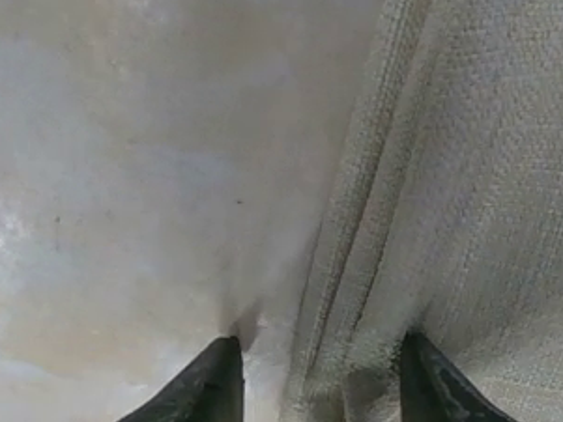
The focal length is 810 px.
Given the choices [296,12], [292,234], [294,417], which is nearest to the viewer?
[296,12]

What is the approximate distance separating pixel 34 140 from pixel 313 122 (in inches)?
1.71

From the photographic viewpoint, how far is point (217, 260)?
14.0 centimetres

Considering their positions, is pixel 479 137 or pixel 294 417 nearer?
pixel 479 137

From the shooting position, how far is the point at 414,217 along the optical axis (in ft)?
0.43

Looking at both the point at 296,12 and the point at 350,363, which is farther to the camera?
the point at 350,363

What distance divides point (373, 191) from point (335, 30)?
2.8cm

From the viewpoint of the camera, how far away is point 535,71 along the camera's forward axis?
116mm

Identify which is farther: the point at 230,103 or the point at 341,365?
the point at 341,365

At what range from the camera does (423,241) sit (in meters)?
0.13

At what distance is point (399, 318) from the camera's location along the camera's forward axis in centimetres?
14.3

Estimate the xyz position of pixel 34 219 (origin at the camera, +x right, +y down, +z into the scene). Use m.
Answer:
(-0.040, 0.001, 0.137)

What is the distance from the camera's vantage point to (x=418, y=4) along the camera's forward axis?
0.11m

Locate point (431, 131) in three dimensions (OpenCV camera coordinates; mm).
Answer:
(23, -12, 123)

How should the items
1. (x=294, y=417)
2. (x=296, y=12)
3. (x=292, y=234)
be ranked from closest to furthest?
1. (x=296, y=12)
2. (x=292, y=234)
3. (x=294, y=417)

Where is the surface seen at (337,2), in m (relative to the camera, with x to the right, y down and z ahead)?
(0.008, -0.029, 0.113)

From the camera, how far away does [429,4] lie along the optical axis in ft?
0.37

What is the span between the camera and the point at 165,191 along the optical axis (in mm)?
133

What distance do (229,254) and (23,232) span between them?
0.04m

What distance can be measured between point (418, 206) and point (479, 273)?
0.057ft

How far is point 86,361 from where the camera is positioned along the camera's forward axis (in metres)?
0.15

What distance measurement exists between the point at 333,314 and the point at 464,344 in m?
0.03

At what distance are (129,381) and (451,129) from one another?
0.08 metres
